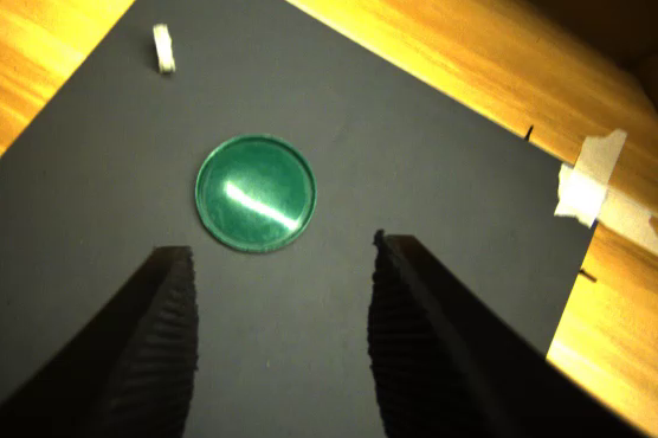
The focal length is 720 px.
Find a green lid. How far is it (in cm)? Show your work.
Position in the image: (255, 194)
Endpoints: (194, 194), (316, 194)
Apparent size = 316 - 194 = 122 px
Actual size ≈ 6.7 cm
Distance from the camera = focal length * actual size / apparent size = 720 * 6.7 / 122 = 39.5 cm
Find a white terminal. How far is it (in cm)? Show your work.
Position in the image: (167, 47)
Endpoints: (159, 23), (168, 72)
Apparent size = sqrt((168 - 159)^2 + (72 - 23)^2) = 50 px
Actual size ≈ 2.6 cm
Distance from the camera = focal length * actual size / apparent size = 720 * 2.6 / 50 = 37.4 cm
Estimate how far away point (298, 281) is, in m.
0.39
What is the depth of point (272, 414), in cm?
36.6
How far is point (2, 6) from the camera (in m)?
0.41
